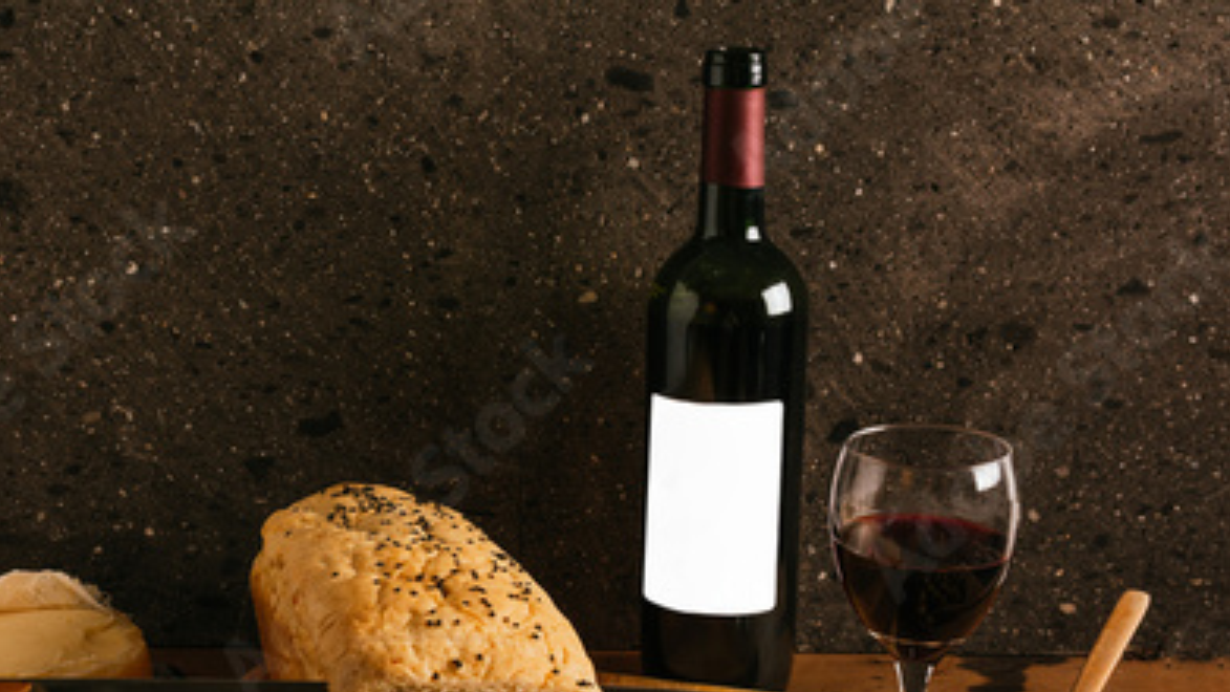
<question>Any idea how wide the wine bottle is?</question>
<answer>around 0.072 metres</answer>
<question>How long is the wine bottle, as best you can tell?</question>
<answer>around 0.299 metres</answer>
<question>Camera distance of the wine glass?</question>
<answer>around 1.015 metres</answer>
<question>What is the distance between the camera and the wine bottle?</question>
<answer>around 1.101 metres</answer>
